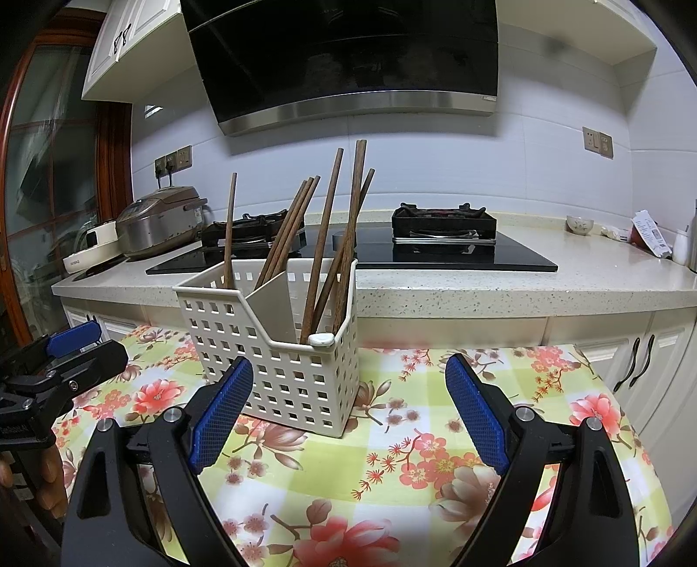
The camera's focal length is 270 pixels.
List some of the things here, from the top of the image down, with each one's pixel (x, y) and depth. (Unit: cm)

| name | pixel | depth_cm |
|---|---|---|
| silver rice cooker | [165, 219] | 68.7 |
| black gas stove | [464, 237] | 48.1 |
| brown wooden chopstick | [279, 266] | 24.6 |
| brown wooden chopstick | [331, 279] | 22.7 |
| brown wooden chopstick | [313, 282] | 21.3 |
| brown wooden chopstick | [229, 283] | 26.6 |
| brown wooden chopstick | [340, 303] | 22.6 |
| white plastic basket | [308, 387] | 20.1 |

